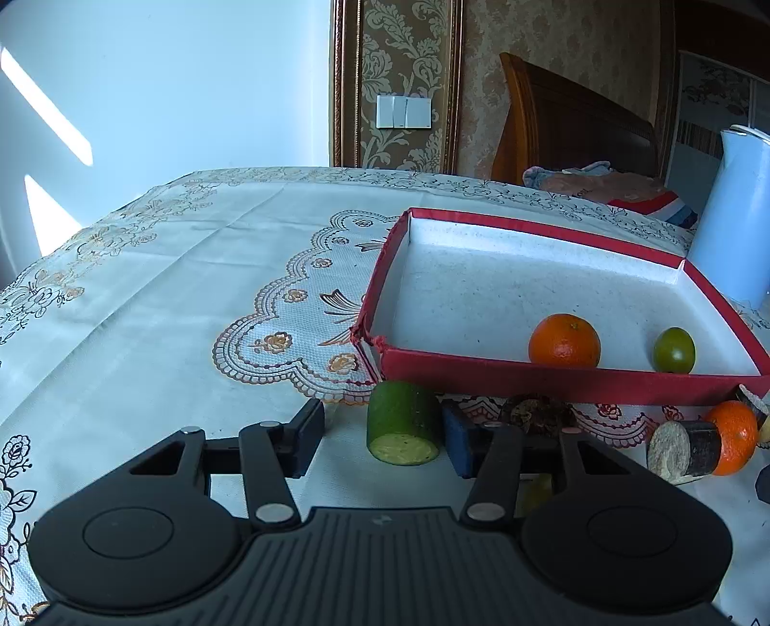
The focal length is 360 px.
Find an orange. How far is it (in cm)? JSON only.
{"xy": [562, 340], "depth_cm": 17.9}
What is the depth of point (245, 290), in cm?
26.3
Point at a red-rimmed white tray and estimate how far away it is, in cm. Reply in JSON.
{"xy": [461, 290], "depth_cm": 27.2}
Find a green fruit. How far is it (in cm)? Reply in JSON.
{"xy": [404, 424], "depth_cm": 13.7}
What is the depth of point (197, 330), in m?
0.221
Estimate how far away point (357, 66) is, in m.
0.711
